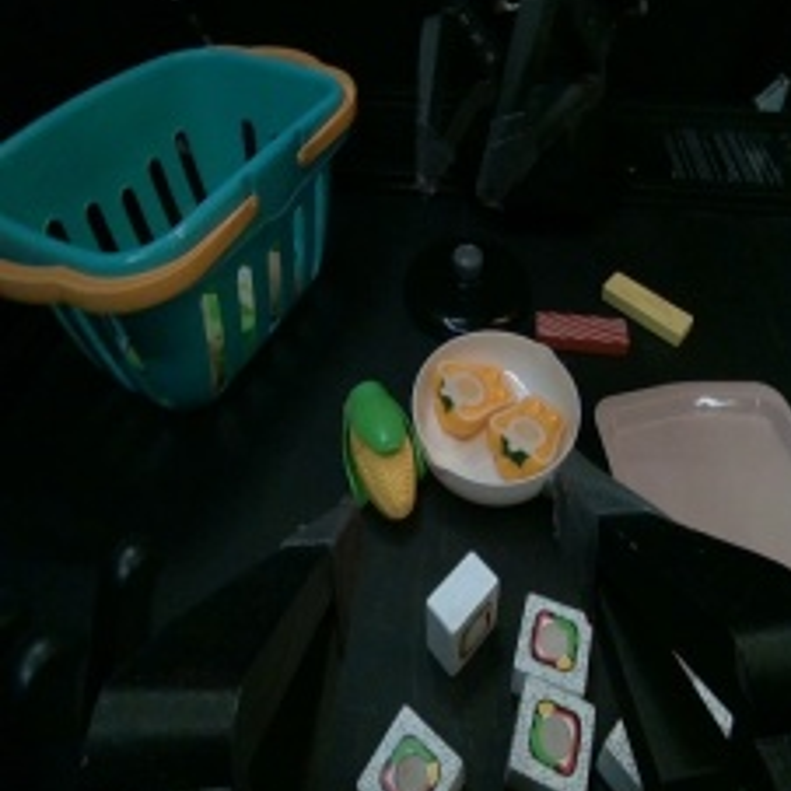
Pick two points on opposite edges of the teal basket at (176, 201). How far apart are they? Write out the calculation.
Physical size ≈ 29.3 cm
Edge pixels: (121, 382), (196, 51)
Size in the image = sqrt((196 - 121)^2 + (382 - 51)^2) = 339 px
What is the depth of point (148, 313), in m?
0.37
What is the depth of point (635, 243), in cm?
57.2
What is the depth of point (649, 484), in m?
0.40
